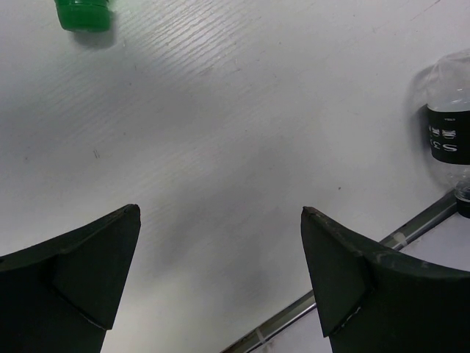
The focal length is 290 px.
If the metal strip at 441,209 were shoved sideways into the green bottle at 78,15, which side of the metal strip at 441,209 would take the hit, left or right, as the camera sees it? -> Left.
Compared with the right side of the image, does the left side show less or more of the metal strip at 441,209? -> Less.
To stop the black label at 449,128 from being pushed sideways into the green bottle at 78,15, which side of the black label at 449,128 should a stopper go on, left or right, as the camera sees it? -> Left.
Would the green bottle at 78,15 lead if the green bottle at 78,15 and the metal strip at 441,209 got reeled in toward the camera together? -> Yes.
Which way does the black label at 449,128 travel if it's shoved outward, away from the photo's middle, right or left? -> Right.
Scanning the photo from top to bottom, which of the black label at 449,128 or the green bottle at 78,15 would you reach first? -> The green bottle.
